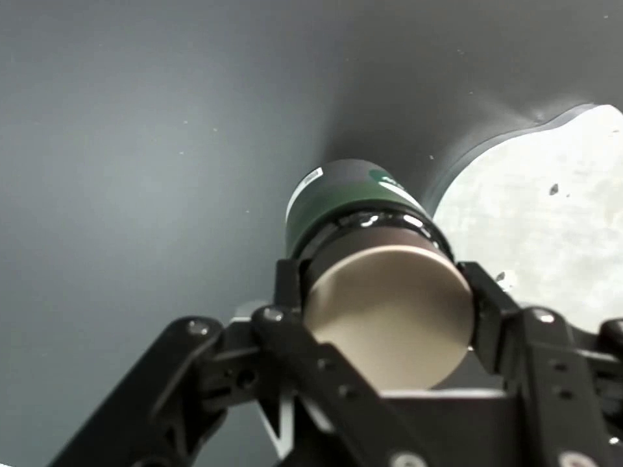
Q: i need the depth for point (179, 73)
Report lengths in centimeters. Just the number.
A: 30.3
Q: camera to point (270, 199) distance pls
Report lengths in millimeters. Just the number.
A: 334
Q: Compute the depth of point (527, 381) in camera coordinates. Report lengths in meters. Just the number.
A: 0.095
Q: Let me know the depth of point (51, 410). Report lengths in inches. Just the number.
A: 14.8
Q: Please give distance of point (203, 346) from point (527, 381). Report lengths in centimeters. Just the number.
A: 6.8
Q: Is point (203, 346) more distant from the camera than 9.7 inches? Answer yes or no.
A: No
